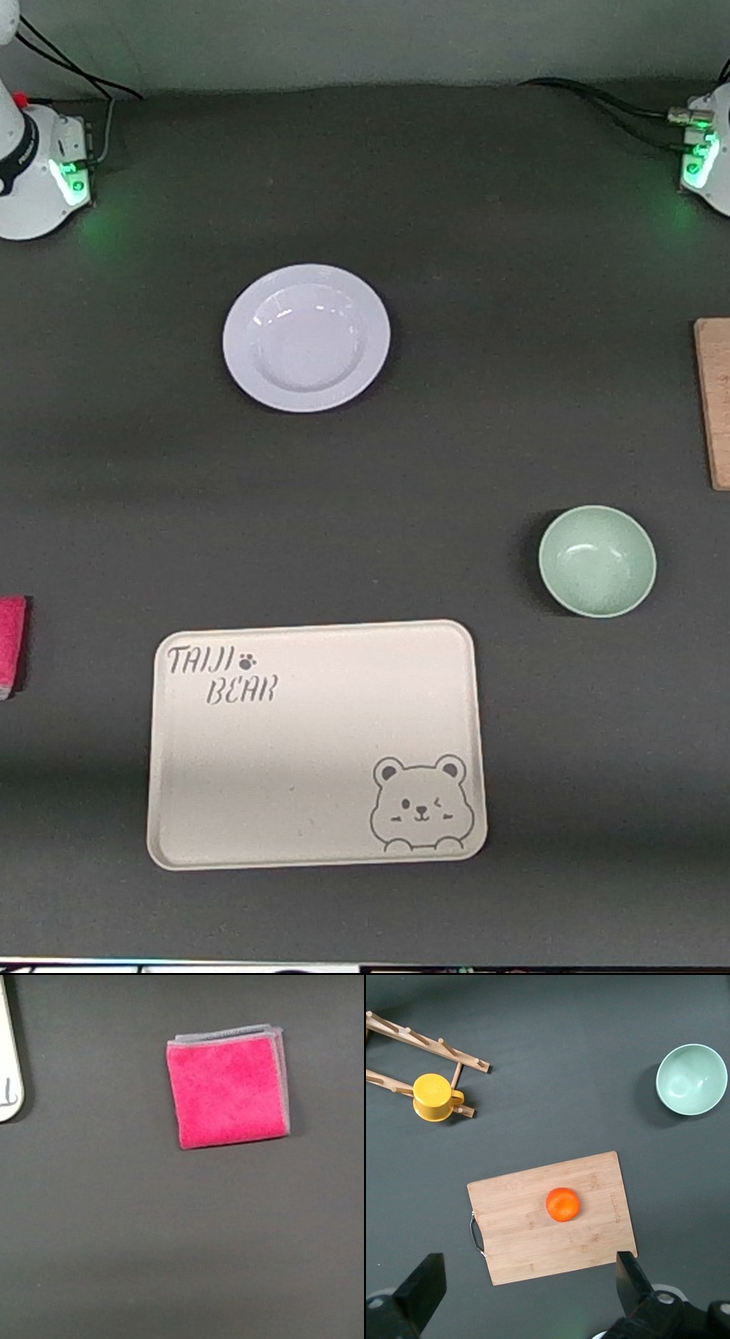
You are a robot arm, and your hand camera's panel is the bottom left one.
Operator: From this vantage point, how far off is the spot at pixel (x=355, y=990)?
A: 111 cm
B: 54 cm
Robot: B
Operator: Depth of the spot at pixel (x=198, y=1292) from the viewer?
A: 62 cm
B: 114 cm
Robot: A
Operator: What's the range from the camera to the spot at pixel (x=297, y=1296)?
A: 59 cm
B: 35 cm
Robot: A
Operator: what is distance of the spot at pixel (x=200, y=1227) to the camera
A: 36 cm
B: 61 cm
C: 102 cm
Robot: B
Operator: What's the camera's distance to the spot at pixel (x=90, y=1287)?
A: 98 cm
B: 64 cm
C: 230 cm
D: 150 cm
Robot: B
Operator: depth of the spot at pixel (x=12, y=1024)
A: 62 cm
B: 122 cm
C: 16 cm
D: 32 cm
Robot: A
